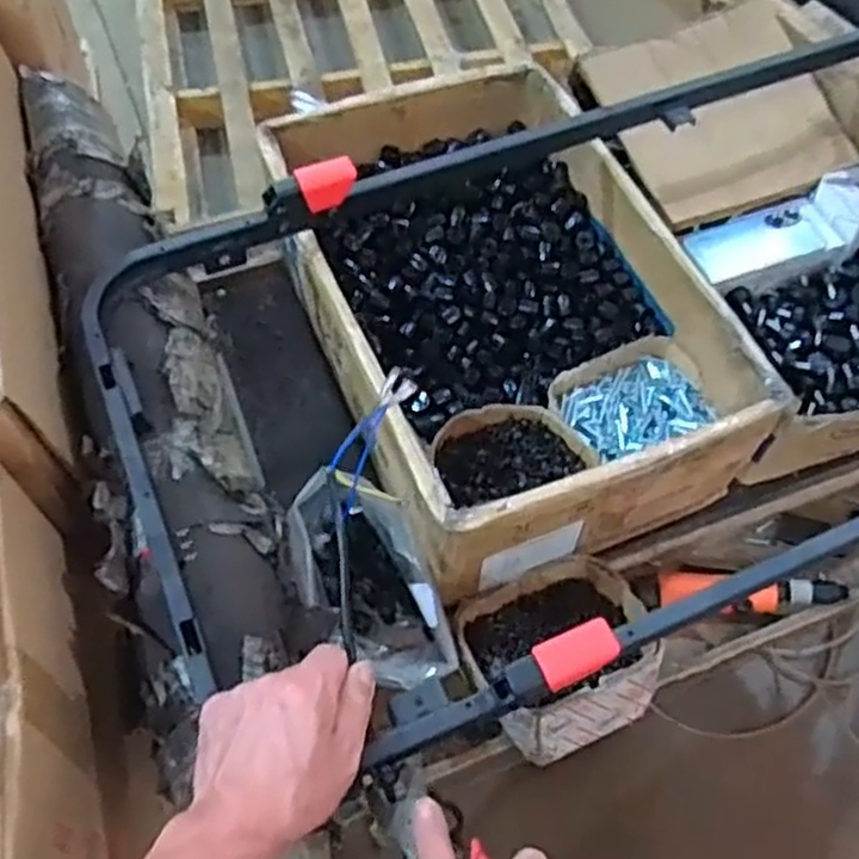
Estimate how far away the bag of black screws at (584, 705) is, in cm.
77.6
